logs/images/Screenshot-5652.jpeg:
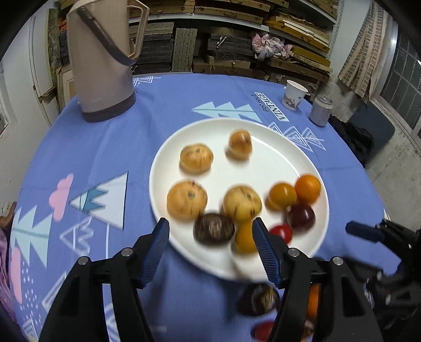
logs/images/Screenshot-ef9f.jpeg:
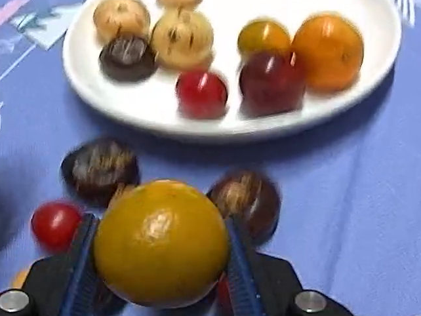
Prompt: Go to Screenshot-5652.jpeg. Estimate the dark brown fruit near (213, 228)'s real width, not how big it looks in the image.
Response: 44 mm

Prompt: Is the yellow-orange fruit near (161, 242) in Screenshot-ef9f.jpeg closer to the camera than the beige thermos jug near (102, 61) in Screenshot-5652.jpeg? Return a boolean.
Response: True

